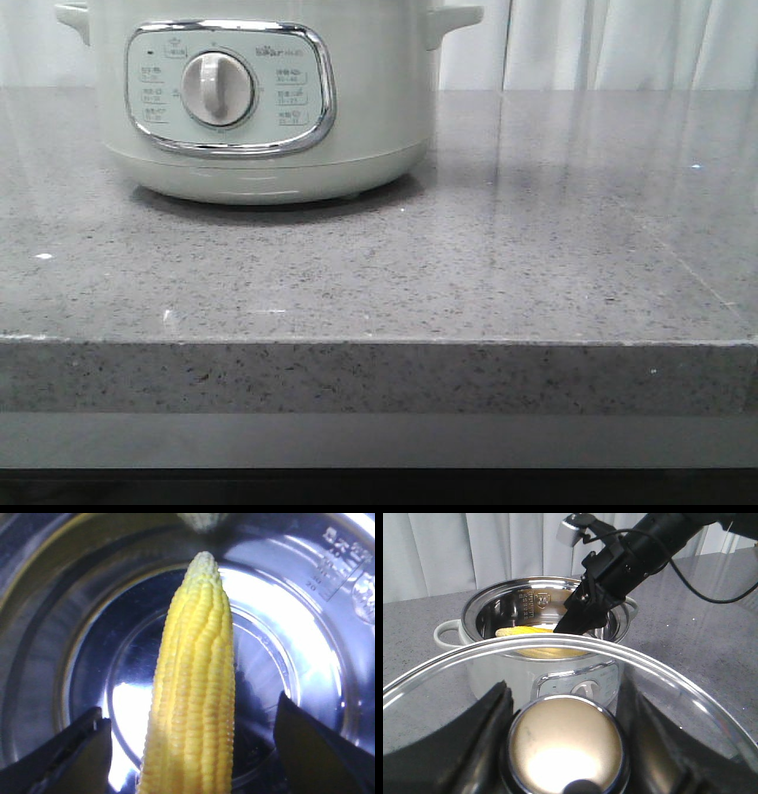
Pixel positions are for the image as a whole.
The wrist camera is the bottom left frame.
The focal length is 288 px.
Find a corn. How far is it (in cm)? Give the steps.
Location: (193, 694)
Edge pixels: (155, 672), (234, 676)
Size in the image = sqrt((234 - 155)^2 + (676 - 672)^2) = 79 px
Actual size: about 4.6 cm
Distance from the camera = focal length * actual size / size in the image = 288 * 4.6 / 79 = 16.8 cm
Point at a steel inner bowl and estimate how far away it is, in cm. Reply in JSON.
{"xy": [59, 630], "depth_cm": 18.2}
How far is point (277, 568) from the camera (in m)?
0.193
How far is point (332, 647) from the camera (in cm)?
18.5
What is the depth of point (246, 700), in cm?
19.9
